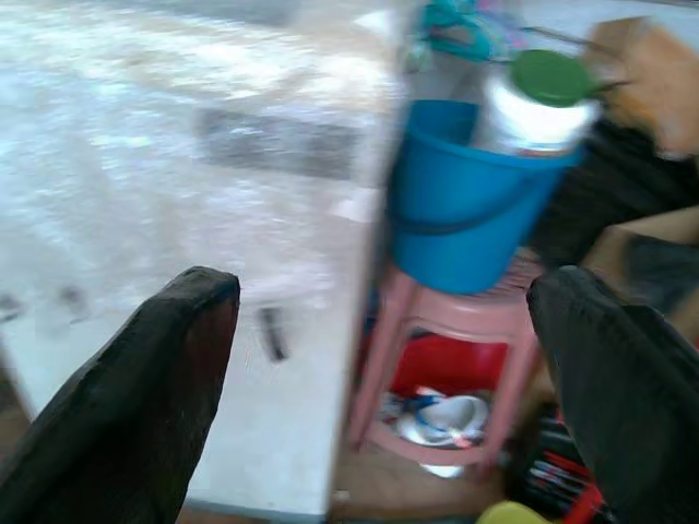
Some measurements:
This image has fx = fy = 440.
distance camera the washer wall at (165, 186)
Use centimeters. Leave out the unit.
Answer:
40.3
the spot at (222, 21) further than 16 cm from cam
(yes/no)
Answer:
Yes
Estimate the distance that separates the washer wall at (165, 186) and the spot at (150, 110). Use centimeters. Leave out the unit.
Answer:
6.6
What's the range from the camera to the spot at (330, 216)? Use centimeters. Leave out the unit.
Answer:
40.8
how far the spot at (194, 449) from the spot at (190, 239)
Use centimeters. Leave out the unit.
Answer:
37.1
What's the camera depth reading for the spot at (193, 238)? Use centimeters. Leave out the unit.
Answer:
42.6
